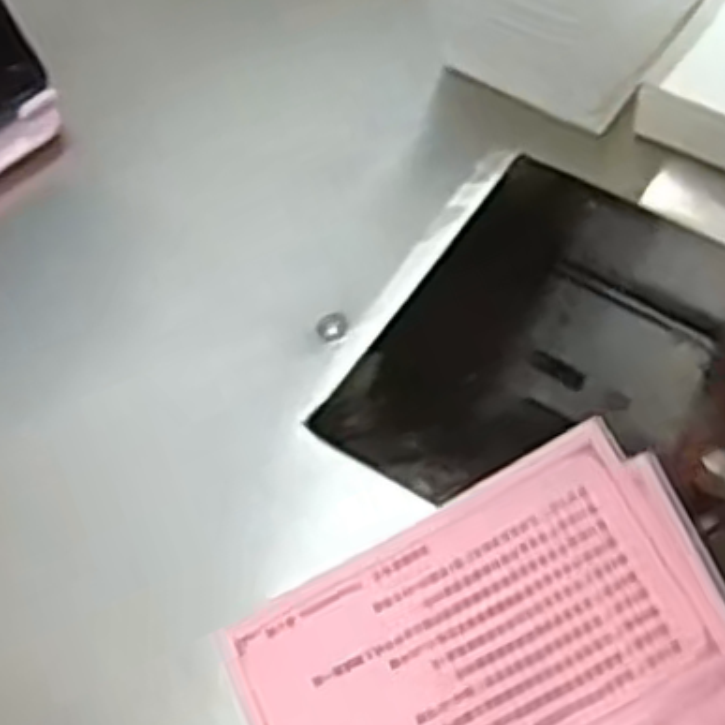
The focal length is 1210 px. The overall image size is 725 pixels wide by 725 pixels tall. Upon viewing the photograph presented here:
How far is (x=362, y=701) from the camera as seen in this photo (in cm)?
32.5

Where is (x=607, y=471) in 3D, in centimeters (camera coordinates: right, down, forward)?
(6.9, 3.0, 33.8)

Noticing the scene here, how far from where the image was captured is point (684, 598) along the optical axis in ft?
1.054

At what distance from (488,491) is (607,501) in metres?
0.034

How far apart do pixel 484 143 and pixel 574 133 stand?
1.47 inches

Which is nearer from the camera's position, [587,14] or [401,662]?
[401,662]

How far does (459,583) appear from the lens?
33.7 cm

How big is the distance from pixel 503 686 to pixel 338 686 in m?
0.043

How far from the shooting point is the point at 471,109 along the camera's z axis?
437mm

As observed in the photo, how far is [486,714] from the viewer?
32.0 cm

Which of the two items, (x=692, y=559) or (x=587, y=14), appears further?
(x=587, y=14)

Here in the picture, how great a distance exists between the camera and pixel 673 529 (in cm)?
32.9

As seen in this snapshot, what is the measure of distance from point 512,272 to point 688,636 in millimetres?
246

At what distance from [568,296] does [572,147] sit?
12.4 centimetres

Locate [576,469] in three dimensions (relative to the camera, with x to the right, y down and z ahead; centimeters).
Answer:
(6.0, 3.0, 34.0)

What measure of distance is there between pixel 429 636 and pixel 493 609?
1.8cm

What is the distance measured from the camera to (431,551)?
1.126 ft

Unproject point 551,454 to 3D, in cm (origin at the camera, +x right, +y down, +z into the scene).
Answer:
(5.4, 2.6, 34.5)

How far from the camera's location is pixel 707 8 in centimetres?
39.5

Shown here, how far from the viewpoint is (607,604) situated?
326 millimetres
